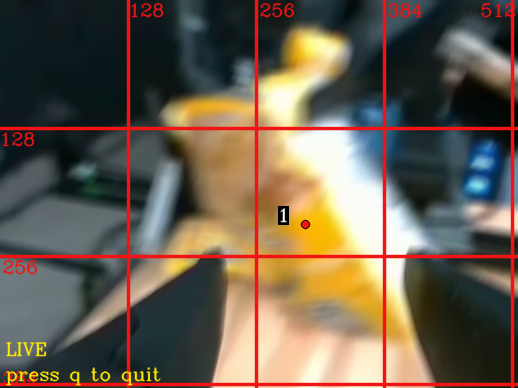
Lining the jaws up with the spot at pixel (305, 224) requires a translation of 4 mm left and 4 mm up.
